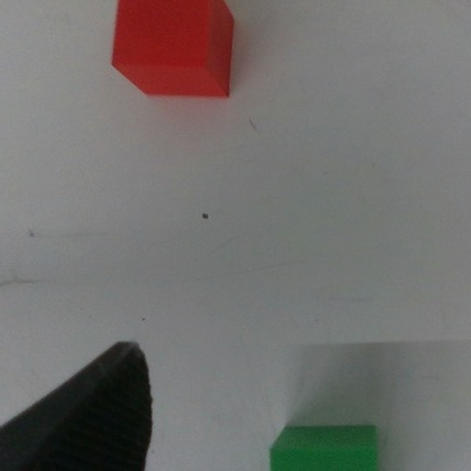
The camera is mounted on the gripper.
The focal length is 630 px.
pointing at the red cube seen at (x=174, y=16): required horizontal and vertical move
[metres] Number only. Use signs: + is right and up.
-0.08, 0.06
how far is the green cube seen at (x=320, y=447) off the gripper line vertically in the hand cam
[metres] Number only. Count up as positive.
-0.14
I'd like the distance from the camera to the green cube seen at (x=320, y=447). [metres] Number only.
0.30
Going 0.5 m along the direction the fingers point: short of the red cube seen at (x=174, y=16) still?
No.
